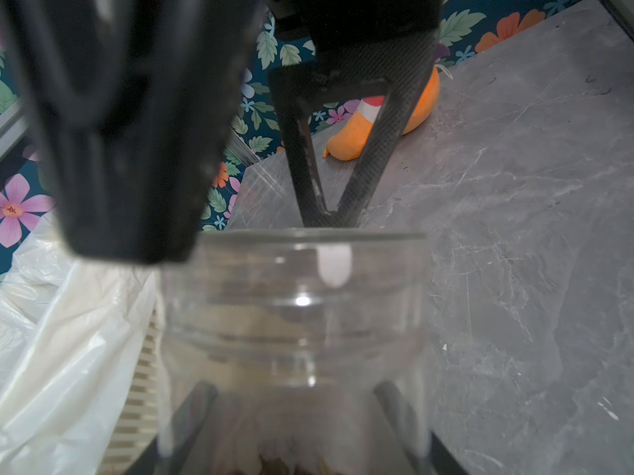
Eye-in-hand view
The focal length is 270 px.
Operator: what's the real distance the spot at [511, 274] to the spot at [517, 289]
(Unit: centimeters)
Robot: 1.6
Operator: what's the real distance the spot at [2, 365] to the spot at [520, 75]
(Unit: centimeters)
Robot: 70.9
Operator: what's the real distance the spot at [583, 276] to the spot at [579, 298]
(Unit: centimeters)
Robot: 2.2
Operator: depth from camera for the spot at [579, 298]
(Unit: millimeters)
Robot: 256
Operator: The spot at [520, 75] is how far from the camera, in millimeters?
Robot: 419
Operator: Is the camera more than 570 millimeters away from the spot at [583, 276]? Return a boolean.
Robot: false
